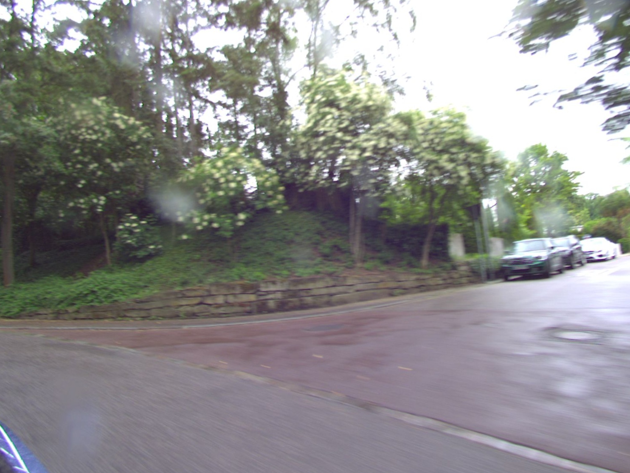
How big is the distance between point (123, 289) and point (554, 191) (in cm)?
4155

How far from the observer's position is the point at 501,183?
605 inches

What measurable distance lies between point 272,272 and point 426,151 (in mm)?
6457

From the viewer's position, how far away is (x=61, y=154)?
1327cm

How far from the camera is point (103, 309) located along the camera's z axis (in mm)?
11269

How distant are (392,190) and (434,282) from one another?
359cm

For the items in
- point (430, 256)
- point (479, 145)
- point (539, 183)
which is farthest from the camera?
point (539, 183)

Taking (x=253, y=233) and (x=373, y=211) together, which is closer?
(x=253, y=233)

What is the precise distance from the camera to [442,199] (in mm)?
16008

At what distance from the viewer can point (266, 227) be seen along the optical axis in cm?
1443

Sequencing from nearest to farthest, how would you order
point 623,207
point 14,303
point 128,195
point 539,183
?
point 14,303
point 128,195
point 623,207
point 539,183

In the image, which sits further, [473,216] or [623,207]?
[623,207]

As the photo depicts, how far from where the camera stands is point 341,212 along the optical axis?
15.7 m

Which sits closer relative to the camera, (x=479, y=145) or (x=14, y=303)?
(x=14, y=303)

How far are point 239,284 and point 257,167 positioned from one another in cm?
312

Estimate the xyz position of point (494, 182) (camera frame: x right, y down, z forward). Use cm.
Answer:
(656, -192, 1499)

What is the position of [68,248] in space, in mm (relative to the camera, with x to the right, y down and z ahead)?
(-9802, 469, 17699)

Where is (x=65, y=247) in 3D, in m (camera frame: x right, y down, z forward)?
(-9.98, 0.42, 17.79)

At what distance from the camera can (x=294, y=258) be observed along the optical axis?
508 inches

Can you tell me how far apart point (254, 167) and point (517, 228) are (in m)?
17.1

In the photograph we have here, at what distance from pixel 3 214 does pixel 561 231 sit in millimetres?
43078

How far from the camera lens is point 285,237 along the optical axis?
13.8 metres

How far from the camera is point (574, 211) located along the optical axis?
39.0 meters
